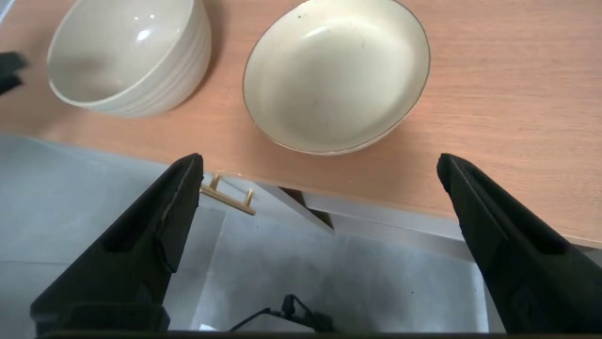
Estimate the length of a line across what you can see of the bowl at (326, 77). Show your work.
True size ≈ 14.7 cm
Edges: (244, 77), (426, 77)
Size in the image = 426 − 244 = 182 px
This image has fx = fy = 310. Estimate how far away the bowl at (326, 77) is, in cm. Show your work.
Distance from the camera = focal length × true size / size in the image = 310 × 14.7 / 182 = 25.0 cm
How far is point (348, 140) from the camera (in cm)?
24.2
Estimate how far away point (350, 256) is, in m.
0.921
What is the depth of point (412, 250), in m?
0.875
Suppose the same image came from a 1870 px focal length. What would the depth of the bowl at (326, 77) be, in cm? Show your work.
Distance from the camera = focal length × true size / size in the image = 1870 × 14.7 / 182 = 151.0 cm
